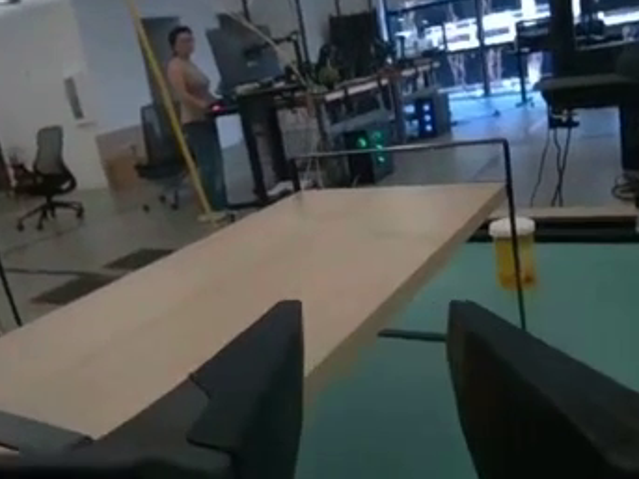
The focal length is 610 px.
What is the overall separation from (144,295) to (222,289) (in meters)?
0.050

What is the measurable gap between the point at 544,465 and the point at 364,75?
4451 mm

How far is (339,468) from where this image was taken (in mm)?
410

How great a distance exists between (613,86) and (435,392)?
3.277 ft

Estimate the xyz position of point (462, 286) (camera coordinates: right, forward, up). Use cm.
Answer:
(15.9, 66.9, -5.1)

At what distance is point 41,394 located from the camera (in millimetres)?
252

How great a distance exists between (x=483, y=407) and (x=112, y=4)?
5567 millimetres

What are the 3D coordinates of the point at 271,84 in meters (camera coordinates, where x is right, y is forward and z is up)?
(-0.327, 4.061, 1.046)

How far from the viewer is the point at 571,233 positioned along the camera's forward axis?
750 millimetres

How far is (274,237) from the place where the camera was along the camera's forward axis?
1.426 feet

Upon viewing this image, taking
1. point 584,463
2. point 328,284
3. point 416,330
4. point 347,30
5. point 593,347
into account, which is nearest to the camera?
point 584,463

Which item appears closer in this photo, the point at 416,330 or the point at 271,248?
the point at 271,248

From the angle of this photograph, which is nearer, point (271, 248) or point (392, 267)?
point (392, 267)

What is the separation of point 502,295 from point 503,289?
1.6 centimetres

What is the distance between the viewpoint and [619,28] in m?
1.250

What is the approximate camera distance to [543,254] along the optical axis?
0.710 m

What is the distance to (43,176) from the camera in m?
4.985

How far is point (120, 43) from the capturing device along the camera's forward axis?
5.063 meters

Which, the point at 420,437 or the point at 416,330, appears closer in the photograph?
the point at 420,437

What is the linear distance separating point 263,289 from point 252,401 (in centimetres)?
26.9

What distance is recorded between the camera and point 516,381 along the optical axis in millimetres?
76

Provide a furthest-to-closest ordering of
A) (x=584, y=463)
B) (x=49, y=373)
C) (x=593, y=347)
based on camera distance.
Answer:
(x=593, y=347) > (x=49, y=373) > (x=584, y=463)

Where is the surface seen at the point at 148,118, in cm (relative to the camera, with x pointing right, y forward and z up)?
(-146.6, 514.1, 103.7)
